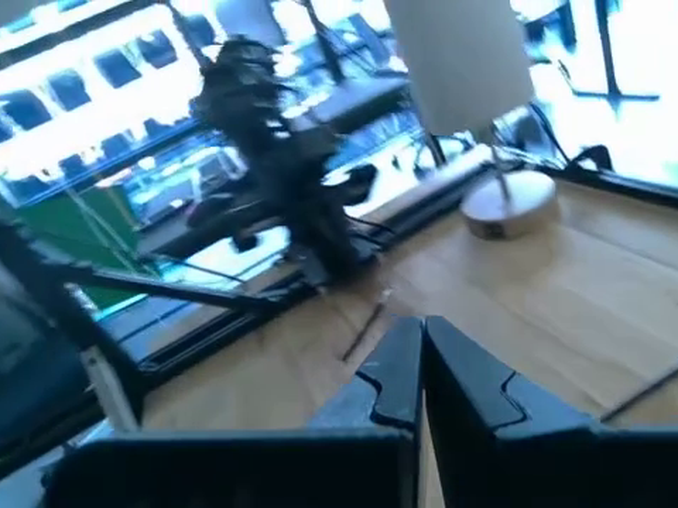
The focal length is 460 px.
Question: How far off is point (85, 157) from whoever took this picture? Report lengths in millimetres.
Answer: 3054

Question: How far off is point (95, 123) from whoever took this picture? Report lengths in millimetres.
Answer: 3128

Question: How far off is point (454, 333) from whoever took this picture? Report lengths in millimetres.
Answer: 92

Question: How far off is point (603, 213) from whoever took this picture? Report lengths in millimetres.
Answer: 585

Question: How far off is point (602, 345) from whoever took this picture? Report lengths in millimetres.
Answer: 420

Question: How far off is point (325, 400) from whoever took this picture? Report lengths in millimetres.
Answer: 531

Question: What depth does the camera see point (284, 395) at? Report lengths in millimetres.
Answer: 570

